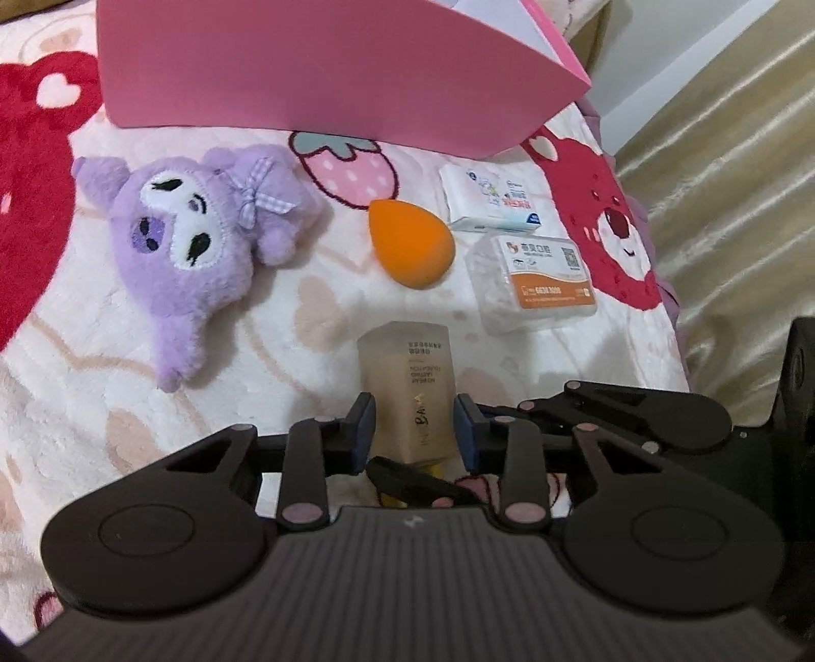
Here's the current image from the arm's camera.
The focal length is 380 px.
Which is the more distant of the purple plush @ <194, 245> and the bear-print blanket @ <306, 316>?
The bear-print blanket

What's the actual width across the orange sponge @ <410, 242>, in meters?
0.046 meters

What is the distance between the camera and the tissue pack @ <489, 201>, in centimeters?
24.2 centimeters

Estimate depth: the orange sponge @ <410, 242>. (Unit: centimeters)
18.5 centimeters

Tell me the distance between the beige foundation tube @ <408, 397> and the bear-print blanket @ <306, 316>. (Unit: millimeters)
63 millimeters

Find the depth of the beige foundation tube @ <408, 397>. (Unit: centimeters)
14.8 centimeters

